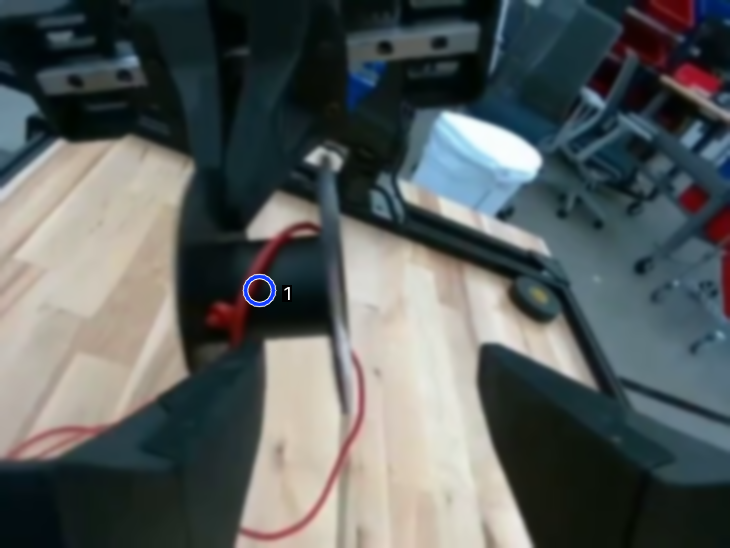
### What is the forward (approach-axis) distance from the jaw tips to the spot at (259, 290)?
1.2 centimetres.

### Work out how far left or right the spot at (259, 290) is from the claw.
2.7 centimetres left.

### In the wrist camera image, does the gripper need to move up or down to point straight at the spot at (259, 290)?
Up.

